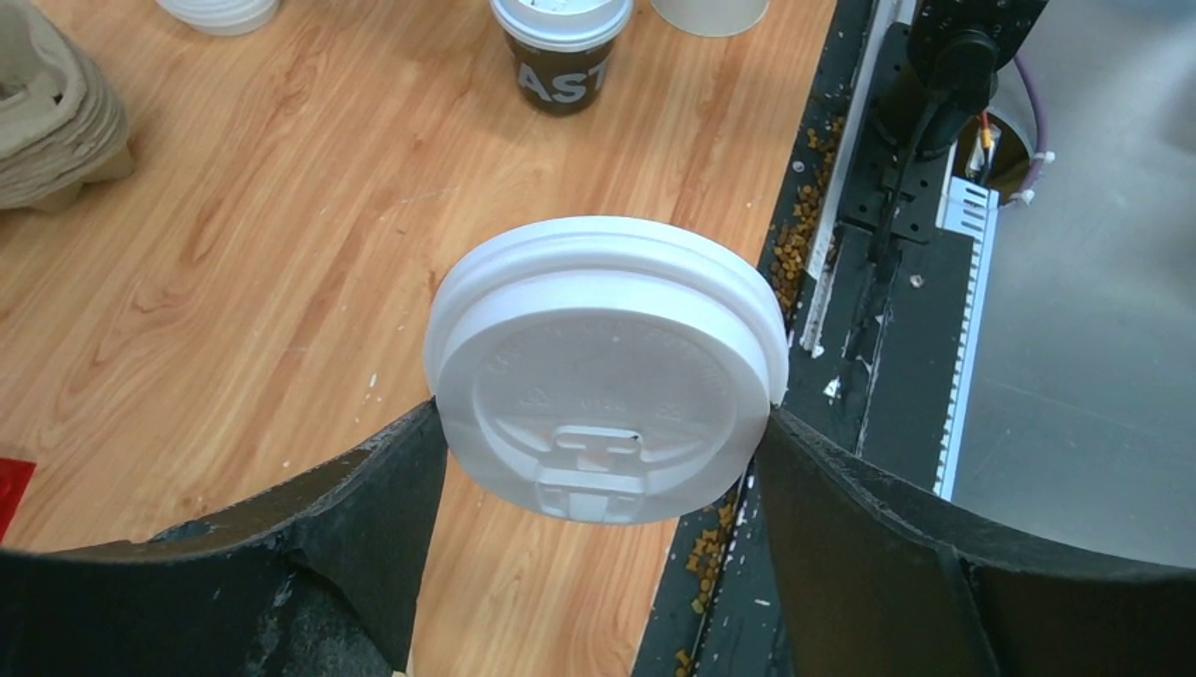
Measure the width of the white lid @ x=607, y=339 from the image.
1: 12.3 centimetres 2: 4.9 centimetres 3: 19.5 centimetres 4: 7.8 centimetres
Answer: 4: 7.8 centimetres
Work out how far the white lid @ x=607, y=339 is from the camera's viewpoint.
1: 11.9 centimetres 2: 7.8 centimetres
Answer: 1: 11.9 centimetres
